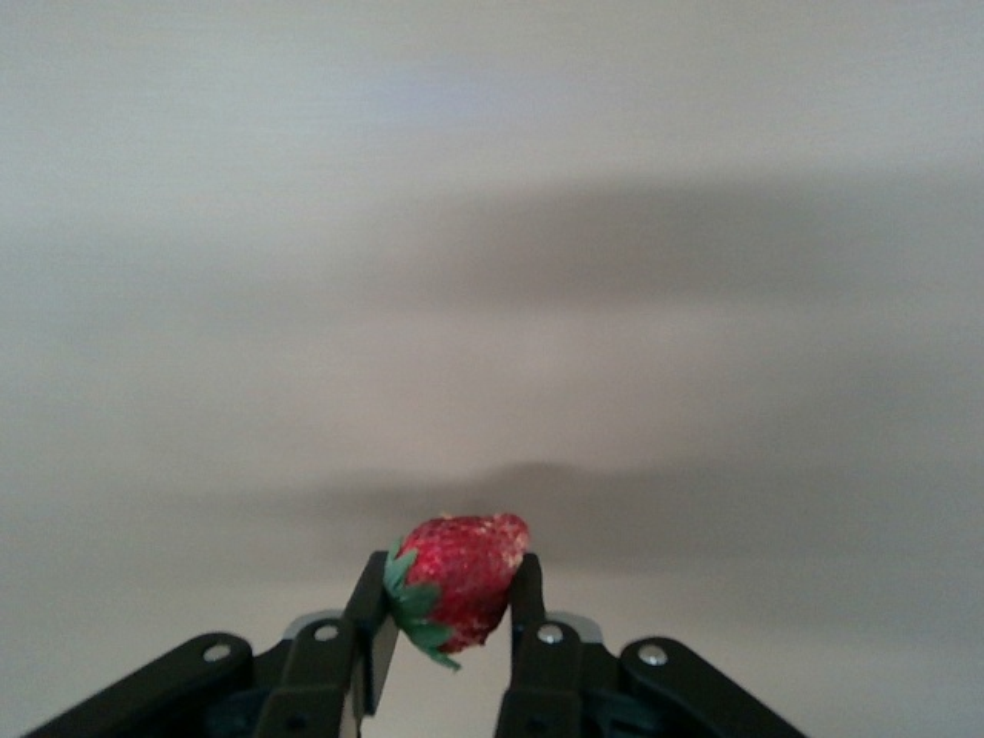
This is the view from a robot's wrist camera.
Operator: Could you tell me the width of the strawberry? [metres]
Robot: Around 0.030 meters
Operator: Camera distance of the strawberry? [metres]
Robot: Around 0.133 meters
